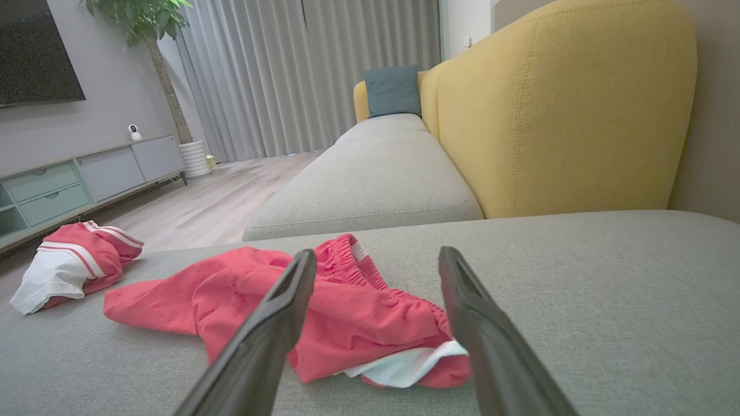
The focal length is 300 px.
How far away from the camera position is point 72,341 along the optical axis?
30.8cm

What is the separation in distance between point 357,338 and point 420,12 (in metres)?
3.836

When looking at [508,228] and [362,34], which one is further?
[362,34]

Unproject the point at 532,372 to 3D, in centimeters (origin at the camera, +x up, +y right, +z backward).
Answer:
(-3.4, 3.3, -5.9)

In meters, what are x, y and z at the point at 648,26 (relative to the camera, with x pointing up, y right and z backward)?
(0.271, 0.414, -0.447)

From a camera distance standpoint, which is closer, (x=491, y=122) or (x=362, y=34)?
(x=491, y=122)

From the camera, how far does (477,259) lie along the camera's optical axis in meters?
0.335

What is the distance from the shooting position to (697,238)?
1.067ft

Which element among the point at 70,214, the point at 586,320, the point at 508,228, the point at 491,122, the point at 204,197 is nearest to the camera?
the point at 586,320

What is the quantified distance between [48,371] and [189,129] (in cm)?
381.9

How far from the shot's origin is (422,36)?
3.405 m

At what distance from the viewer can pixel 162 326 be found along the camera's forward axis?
280mm

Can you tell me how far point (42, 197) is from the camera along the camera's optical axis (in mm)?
1781

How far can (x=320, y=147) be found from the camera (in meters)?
3.864

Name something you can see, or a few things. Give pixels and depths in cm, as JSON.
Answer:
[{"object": "yellow backrest", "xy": [563, 98], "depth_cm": 49.0}]

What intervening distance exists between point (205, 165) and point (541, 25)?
3.533m

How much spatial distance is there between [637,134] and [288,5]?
3.787m

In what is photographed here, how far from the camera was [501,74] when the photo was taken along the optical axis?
1.832 feet
